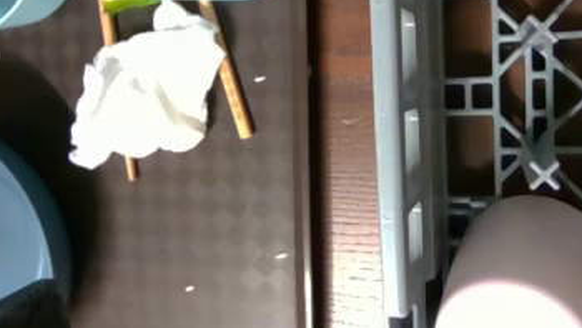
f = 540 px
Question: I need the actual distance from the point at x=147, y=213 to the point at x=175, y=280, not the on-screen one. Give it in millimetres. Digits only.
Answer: 46

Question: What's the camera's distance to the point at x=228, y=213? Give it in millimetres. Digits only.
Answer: 335

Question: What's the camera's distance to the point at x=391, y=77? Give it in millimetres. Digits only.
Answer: 190

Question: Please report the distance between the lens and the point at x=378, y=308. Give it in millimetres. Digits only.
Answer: 312

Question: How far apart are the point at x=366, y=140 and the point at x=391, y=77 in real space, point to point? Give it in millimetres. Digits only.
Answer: 111

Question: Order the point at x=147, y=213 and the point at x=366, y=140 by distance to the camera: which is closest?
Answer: point at x=366, y=140

